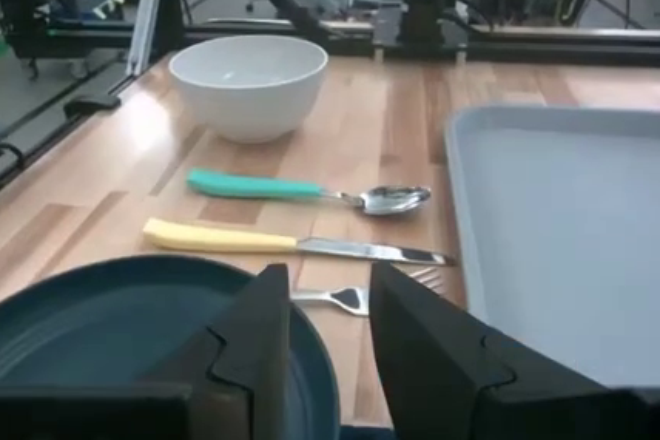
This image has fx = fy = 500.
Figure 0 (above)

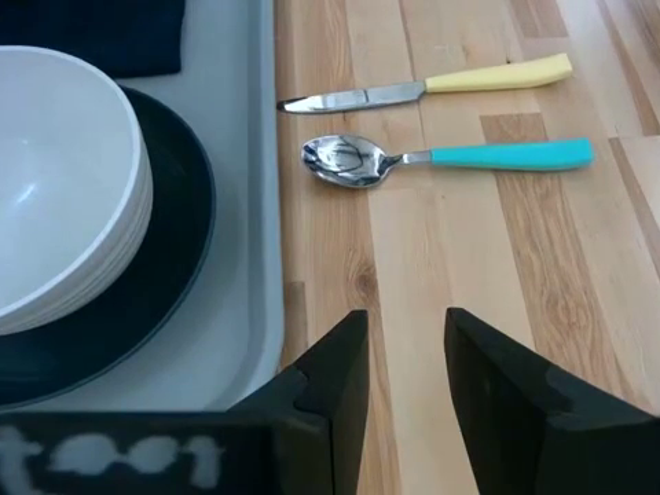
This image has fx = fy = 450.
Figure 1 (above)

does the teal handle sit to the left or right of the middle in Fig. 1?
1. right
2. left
1.
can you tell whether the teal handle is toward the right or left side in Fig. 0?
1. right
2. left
2.
